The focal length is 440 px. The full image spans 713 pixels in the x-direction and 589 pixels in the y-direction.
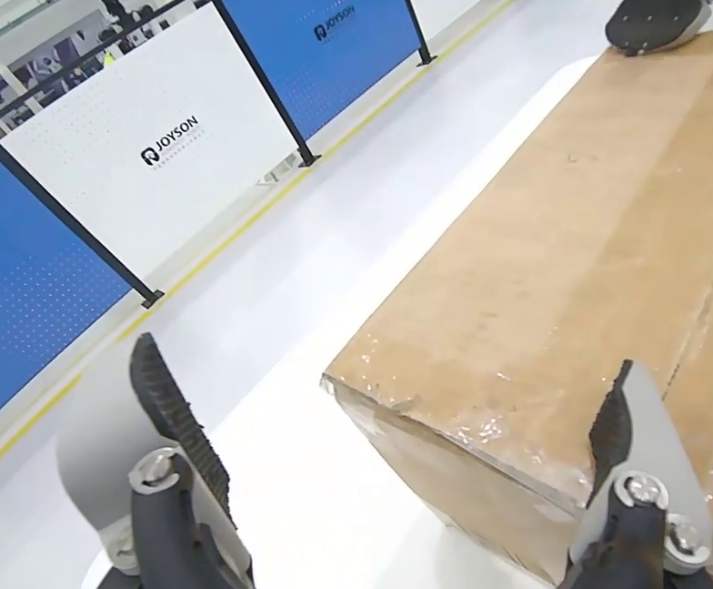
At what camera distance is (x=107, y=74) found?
2.448 metres

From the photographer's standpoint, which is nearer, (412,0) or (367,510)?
(367,510)

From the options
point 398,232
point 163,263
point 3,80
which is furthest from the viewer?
point 3,80

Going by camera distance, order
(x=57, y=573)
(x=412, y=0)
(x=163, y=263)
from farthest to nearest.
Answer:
(x=412, y=0) → (x=163, y=263) → (x=57, y=573)

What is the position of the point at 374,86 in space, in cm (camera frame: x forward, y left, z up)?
(377.3, -15.2, 168.5)

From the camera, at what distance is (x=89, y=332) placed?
2665mm

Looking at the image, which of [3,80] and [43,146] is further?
[3,80]

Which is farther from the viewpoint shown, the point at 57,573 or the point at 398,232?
the point at 398,232

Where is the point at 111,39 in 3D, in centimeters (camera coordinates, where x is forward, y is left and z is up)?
(256.9, 131.2, 136.1)

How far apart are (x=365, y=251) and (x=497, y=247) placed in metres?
1.860

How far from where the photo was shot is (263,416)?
445mm

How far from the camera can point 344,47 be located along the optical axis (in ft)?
10.774

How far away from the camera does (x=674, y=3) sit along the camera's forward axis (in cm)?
26.0

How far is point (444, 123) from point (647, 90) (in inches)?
105.13

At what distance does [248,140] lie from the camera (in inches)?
116.54

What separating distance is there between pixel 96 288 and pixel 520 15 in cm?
371.4

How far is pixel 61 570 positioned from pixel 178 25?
2663 millimetres

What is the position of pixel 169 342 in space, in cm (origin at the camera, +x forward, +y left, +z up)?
(225.5, 93.5, -24.4)

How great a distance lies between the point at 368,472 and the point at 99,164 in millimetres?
2679

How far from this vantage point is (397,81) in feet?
12.195

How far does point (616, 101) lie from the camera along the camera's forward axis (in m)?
0.241

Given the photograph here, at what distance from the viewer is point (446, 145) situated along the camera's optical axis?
8.140ft

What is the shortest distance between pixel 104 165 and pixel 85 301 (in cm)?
74.3
